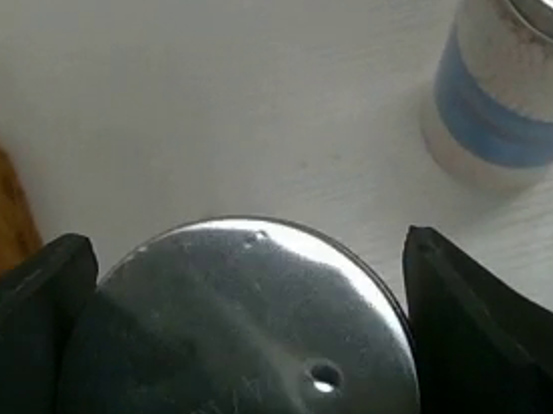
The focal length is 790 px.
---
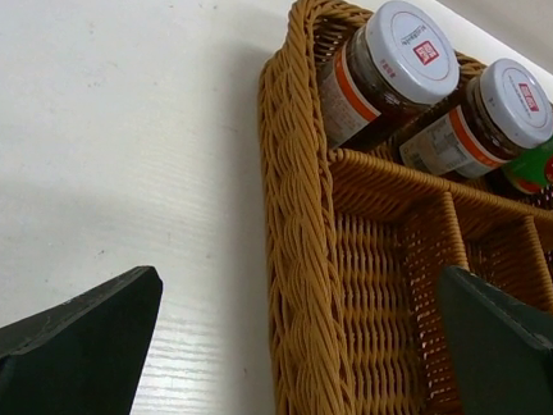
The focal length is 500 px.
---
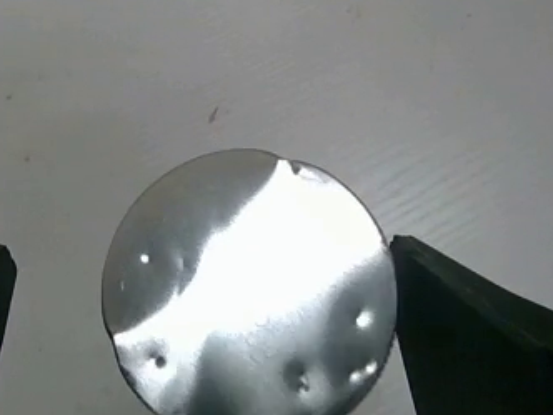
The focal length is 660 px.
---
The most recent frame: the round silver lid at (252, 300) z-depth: 12.5 centimeters
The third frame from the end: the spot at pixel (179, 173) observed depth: 33.3 centimeters
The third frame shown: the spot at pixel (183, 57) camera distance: 29.8 centimeters
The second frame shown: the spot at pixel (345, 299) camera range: 29.6 centimeters
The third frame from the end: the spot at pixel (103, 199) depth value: 33.2 centimeters
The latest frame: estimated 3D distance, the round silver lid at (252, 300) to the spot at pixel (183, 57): 19.8 centimeters
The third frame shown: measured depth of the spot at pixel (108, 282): 12.6 centimeters
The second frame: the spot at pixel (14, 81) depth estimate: 26.2 centimeters
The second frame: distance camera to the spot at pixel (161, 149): 28.7 centimeters
